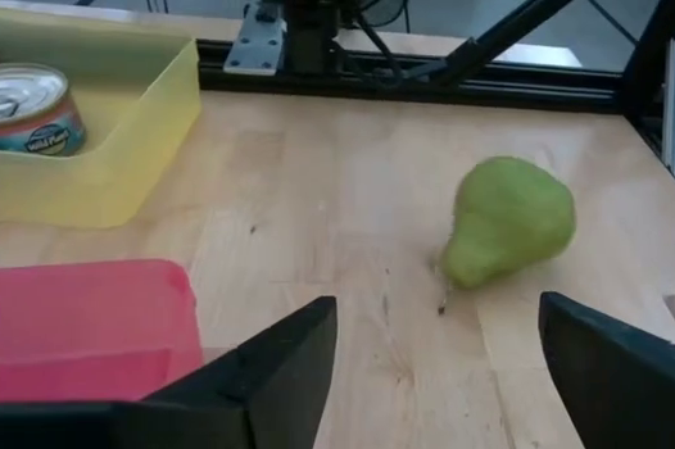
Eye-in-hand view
**Question:** To grasp the green pear, what opening width is needed? Answer in m.
**Answer:** 0.079

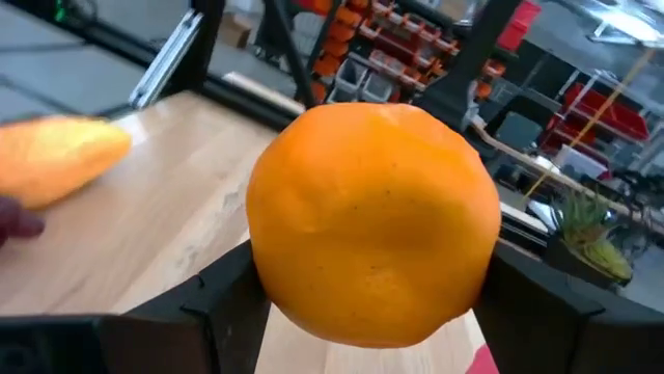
**Question:** To grasp the toy orange at 375,204, what opening width is needed? Answer in m.
**Answer:** 0.060

